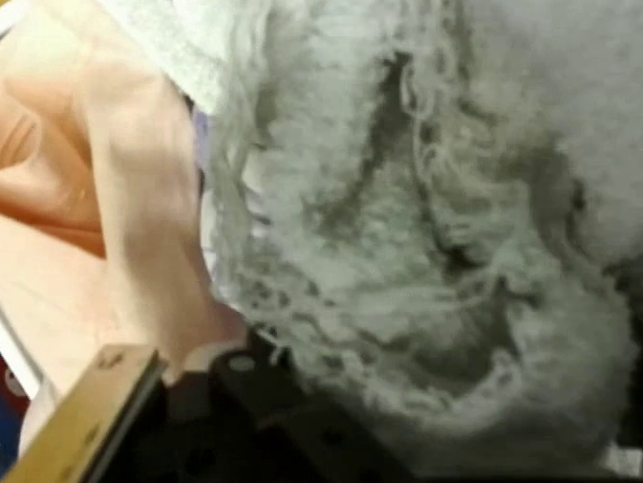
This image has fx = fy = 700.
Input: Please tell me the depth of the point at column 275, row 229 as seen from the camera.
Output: roughly 127 millimeters
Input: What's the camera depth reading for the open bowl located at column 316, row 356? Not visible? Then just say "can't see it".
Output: can't see it
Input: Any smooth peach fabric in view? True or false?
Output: true
